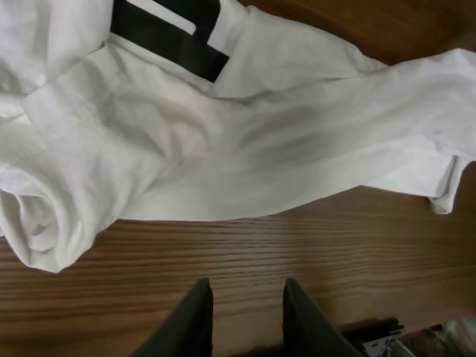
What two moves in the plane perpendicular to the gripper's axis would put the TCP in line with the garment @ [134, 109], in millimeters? Move the gripper 69 mm left and 25 mm up.
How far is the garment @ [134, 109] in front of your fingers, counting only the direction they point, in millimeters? Approx. 121 mm.
